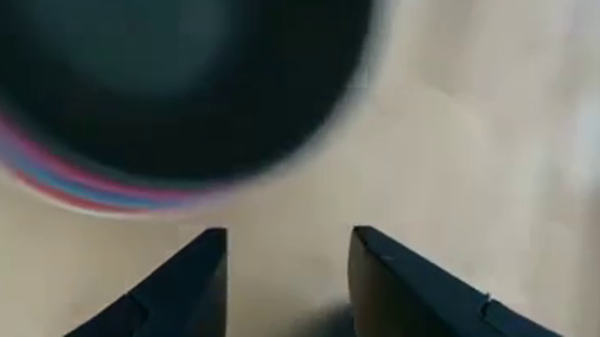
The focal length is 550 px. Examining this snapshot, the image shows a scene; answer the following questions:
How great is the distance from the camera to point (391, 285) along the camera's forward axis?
0.081 metres

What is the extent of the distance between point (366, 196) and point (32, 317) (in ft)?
0.654

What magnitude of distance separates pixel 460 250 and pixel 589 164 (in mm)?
159

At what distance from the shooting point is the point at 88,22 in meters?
0.179

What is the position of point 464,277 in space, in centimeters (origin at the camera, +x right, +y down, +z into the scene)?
(10.5, 7.0, 37.1)

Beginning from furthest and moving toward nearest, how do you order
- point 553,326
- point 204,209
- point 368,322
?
point 553,326, point 204,209, point 368,322

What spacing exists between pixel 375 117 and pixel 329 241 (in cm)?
8.8

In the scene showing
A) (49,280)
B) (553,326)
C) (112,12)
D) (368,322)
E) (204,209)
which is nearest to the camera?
(368,322)

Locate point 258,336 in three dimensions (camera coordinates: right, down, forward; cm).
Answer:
(-2.3, 8.9, 29.1)

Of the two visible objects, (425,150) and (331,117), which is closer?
(331,117)

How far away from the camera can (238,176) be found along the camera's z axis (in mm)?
168

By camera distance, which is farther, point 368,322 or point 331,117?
point 331,117

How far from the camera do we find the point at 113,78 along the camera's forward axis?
0.602 ft

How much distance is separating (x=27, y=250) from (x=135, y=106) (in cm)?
10.6

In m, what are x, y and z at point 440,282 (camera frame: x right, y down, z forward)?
(0.019, 0.016, 0.080)

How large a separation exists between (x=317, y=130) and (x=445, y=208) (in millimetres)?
205

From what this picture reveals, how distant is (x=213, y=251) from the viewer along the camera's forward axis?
0.088 m

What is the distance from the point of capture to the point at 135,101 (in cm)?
18.6

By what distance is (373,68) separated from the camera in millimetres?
363

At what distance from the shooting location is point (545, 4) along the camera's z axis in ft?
1.535

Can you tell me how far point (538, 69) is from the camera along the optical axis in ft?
1.468

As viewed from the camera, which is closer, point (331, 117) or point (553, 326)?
point (331, 117)

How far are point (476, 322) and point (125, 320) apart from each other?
1.67 inches
